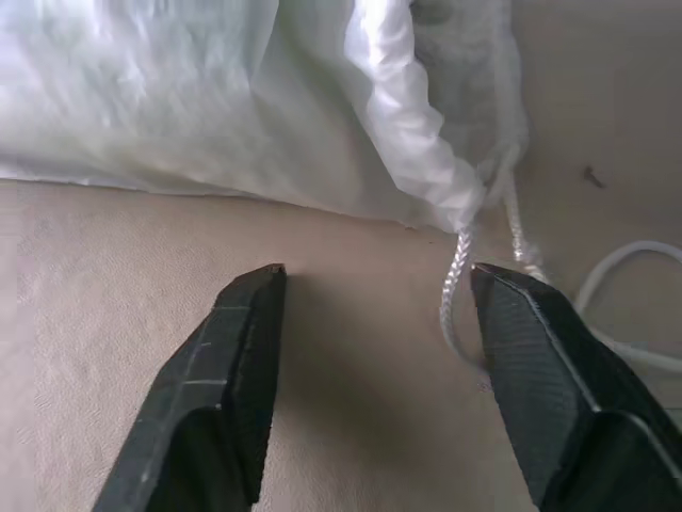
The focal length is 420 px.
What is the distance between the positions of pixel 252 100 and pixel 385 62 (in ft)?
0.084

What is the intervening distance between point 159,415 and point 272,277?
0.145 feet

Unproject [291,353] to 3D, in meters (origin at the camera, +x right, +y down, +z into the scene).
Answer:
(-0.011, 0.021, 0.092)

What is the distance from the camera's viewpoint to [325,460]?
0.083 m

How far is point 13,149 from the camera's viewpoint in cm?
8.9

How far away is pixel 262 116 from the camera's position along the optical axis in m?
0.081

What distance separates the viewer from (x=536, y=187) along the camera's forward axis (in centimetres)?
10.9

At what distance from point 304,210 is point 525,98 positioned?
7.5 centimetres

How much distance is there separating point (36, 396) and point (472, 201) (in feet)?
0.340

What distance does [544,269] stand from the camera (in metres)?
0.103

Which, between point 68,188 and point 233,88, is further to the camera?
point 68,188

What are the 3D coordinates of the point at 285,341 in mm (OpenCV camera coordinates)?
(-12, 19, 93)

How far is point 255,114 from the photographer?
0.081 m

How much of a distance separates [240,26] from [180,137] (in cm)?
2.7

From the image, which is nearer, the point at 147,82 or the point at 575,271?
the point at 147,82

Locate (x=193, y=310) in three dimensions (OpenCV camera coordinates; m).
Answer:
(-0.033, 0.012, 0.094)

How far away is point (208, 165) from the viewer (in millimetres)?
91

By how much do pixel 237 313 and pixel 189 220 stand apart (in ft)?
0.105

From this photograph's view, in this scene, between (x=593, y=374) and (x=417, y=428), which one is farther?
(x=417, y=428)

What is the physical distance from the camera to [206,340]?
0.076 m

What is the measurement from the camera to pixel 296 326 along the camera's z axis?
0.096 meters
